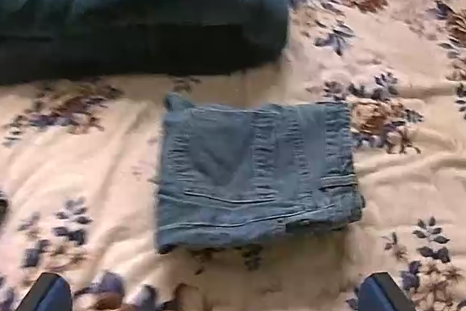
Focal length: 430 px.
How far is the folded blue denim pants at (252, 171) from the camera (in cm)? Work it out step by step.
Actual size ≈ 26.4 cm
Edge pixels: (156, 174), (354, 169)
Size in the image = sqrt((354 - 156)^2 + (174 - 169)^2) = 198 px
Distance from the camera = focal length * actual size / size in the image = 430 * 26.4 / 198 = 57.3 cm
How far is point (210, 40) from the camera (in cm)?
75.8
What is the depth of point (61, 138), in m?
0.722
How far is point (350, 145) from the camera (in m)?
0.559
